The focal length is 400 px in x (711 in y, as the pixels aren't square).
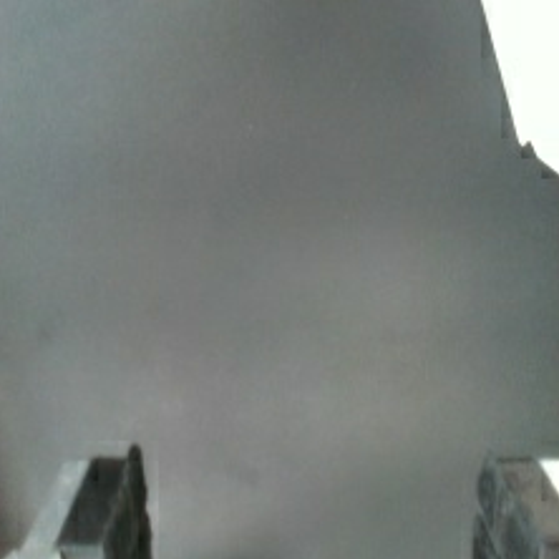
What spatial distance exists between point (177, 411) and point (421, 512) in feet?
0.371

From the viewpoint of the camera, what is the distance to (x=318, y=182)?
143 mm

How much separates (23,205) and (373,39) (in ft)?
0.406

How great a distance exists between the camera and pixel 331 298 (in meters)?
0.154

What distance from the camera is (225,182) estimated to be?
0.141m

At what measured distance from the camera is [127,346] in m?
0.154

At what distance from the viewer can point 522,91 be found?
13.7 centimetres

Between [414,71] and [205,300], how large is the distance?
8.8 cm

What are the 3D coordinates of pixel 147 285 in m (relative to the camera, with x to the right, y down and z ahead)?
(-0.049, 0.001, 0.148)

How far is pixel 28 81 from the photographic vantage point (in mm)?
129

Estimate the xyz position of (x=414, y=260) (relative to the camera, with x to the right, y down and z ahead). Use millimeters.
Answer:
(52, -4, 153)

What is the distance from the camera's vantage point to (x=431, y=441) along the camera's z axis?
0.174 meters

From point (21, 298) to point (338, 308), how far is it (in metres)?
0.118

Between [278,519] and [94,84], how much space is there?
12.4 cm

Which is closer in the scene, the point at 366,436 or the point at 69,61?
the point at 69,61

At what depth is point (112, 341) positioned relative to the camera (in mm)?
153

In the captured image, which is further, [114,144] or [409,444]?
[409,444]

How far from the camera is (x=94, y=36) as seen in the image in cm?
12.7

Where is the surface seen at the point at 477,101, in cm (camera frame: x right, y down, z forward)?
(6.9, -3.5, 13.9)

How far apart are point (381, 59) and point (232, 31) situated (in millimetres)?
50
